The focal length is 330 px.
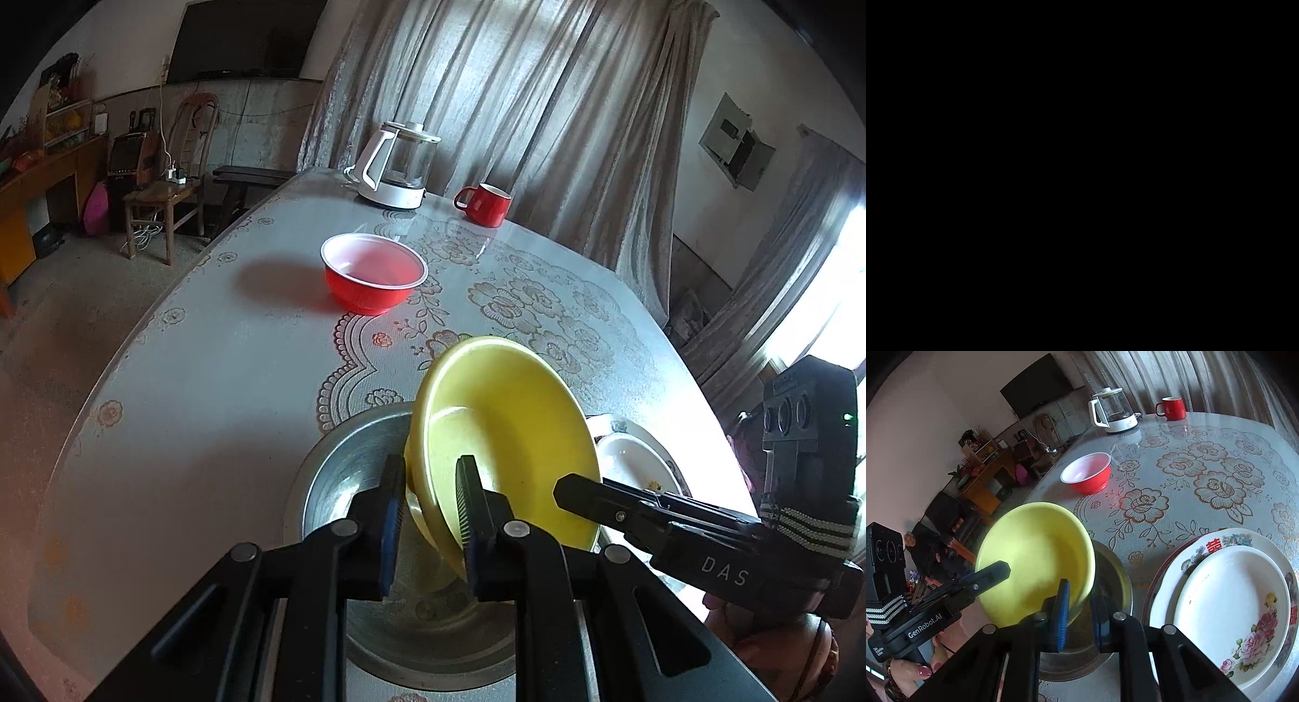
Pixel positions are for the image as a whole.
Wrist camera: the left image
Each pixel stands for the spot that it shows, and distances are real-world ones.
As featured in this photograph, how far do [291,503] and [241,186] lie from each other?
190.2cm

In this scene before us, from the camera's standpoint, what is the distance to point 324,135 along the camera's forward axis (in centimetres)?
138.5

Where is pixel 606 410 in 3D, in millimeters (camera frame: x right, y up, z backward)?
(228, -44, -387)

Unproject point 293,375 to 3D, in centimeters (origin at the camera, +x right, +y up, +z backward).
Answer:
(-11.4, 0.1, -26.3)

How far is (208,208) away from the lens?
161.6cm

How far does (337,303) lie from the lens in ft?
1.13

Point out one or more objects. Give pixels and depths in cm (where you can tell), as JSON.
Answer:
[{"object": "red bowl", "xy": [374, 273], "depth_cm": 38.3}, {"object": "glass kettle", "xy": [398, 165]}, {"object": "bench", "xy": [255, 176], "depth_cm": 140.8}, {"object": "metal basin", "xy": [347, 481], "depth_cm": 19.3}, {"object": "red mug", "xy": [485, 204], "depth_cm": 66.7}, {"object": "yellow bowl", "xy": [503, 443], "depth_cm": 17.1}]

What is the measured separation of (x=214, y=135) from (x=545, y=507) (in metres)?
2.38

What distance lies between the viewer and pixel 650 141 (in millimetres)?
1190

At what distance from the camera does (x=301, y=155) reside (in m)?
1.48

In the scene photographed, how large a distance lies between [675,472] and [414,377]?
0.32 m

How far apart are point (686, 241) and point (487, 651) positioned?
296.8 cm

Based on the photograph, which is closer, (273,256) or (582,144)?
(273,256)

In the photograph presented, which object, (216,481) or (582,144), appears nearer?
(216,481)

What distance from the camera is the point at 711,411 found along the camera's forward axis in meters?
0.55

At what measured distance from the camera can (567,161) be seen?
1459 mm

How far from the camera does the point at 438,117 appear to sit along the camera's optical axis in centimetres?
135.6

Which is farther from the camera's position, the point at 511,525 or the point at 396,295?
the point at 396,295
